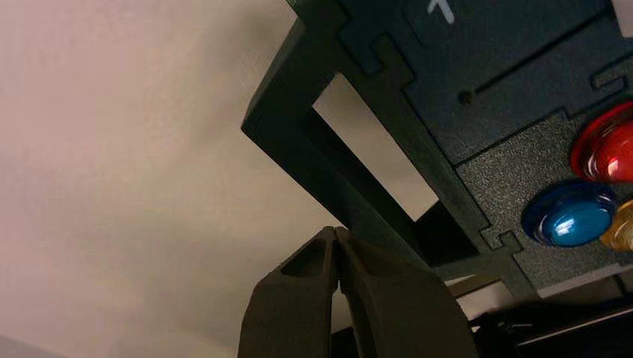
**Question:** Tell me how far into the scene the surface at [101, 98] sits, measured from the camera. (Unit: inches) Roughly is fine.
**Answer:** 7 inches

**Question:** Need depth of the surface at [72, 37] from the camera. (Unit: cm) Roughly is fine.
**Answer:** 17 centimetres

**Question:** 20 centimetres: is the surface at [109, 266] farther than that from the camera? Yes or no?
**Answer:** yes

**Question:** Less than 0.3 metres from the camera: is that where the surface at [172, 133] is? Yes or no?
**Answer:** yes

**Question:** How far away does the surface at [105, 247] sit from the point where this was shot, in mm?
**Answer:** 274 millimetres

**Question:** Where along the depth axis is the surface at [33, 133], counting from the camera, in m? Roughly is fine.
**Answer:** 0.20 metres

